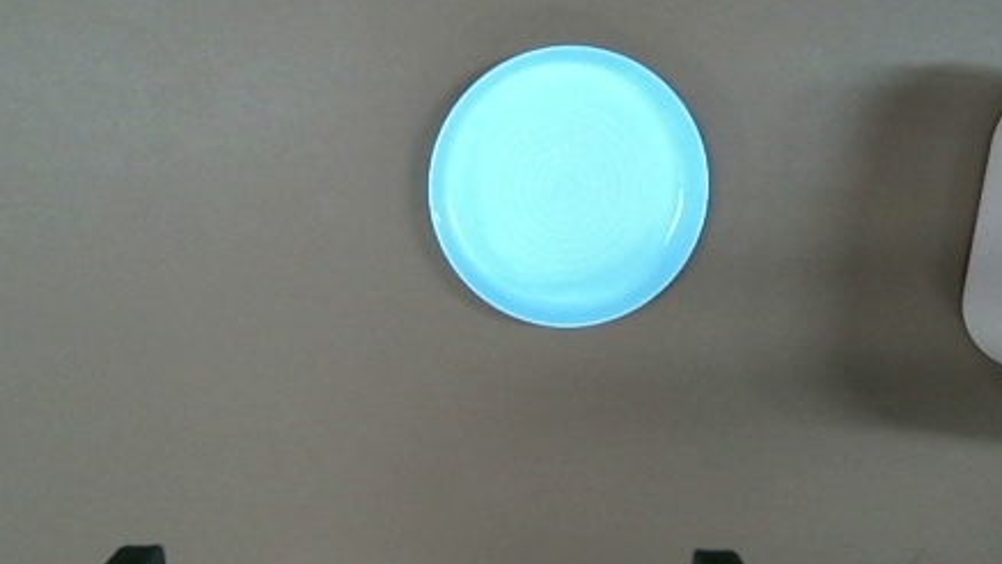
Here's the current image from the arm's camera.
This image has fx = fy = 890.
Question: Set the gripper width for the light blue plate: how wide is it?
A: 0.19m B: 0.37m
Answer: A

